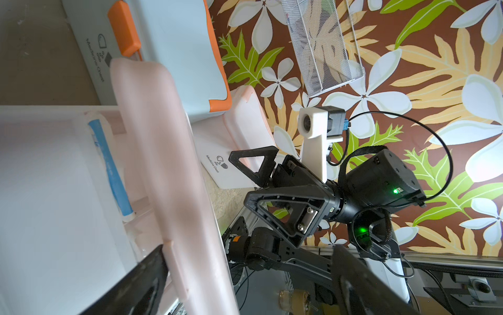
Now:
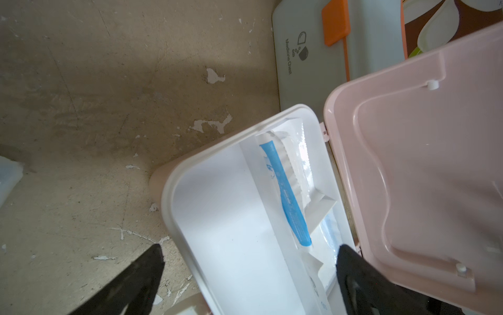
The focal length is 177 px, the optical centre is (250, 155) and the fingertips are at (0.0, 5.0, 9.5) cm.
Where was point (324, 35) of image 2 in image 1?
[118, 43]
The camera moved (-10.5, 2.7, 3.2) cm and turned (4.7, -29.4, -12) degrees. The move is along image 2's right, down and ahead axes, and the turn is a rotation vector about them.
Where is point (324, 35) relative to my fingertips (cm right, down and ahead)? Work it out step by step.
Match in image 1: (118, 43)
Lens distortion: small
With the camera's turn undone = (118, 43) rotated by (-4.7, 29.4, 12) degrees = (248, 67)
Disparity in x = 248 - 324 = -76 px
Pixels from centre = 248 - 250 = -2 px
Depth = (focal length * move right - pixels from centre * move ahead) / disparity = (177 * (-10.5) - (-2) * 3.2) / (-76) = (-1858.5 - (-6.4)) / (-76) = -1852.1 / (-76) = 24.4 cm
Right of the camera ≈ 10.3 cm
Down from the camera ≈ -15.6 cm
From the fingertips = (right, down, depth) - fingertips = (10.3, -15.6, 24.4) - (0.0, 5.0, 9.5) = (10.3, -20.6, 14.9) cm
Between the fingers? no
